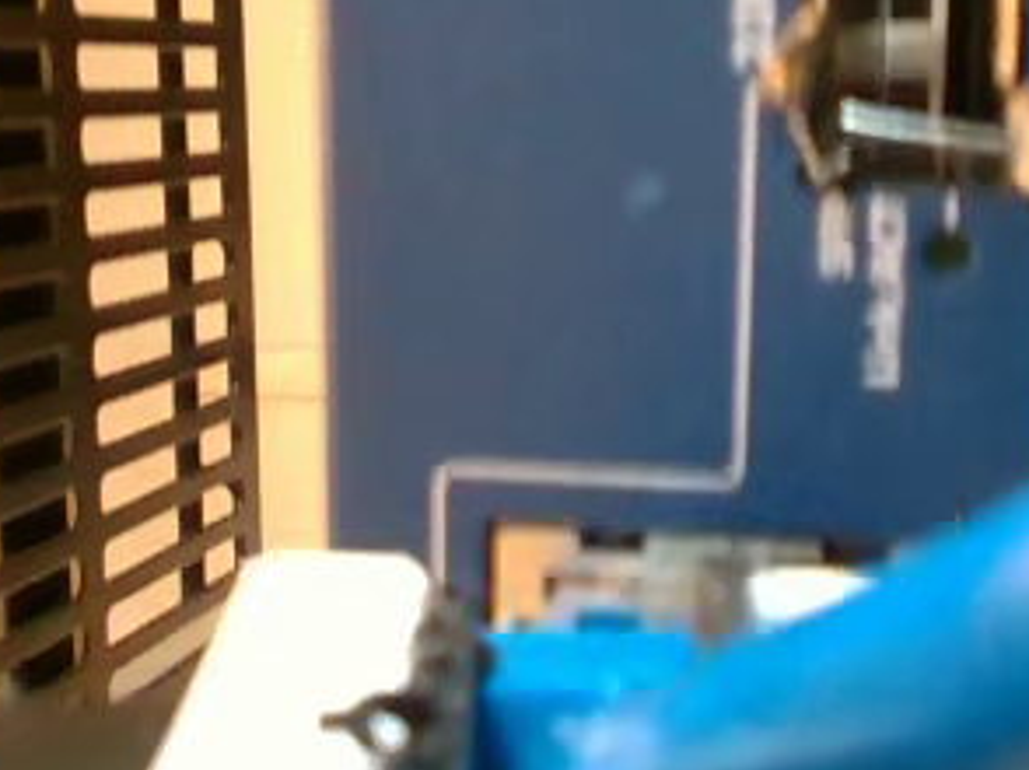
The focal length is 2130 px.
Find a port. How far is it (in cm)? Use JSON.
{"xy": [894, 75], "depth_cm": 10.2}
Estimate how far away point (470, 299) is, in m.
0.109
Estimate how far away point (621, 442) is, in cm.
10.9
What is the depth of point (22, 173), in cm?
39.5
